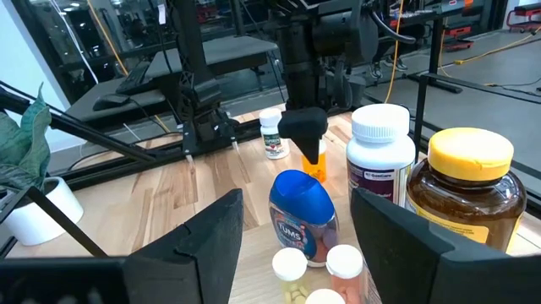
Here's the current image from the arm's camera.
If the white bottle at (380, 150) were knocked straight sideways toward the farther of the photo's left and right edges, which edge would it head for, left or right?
Left.
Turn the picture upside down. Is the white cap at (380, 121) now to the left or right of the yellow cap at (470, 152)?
Right.
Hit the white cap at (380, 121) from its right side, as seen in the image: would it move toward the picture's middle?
Yes.
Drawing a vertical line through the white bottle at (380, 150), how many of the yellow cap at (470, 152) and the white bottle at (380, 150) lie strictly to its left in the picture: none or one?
None.
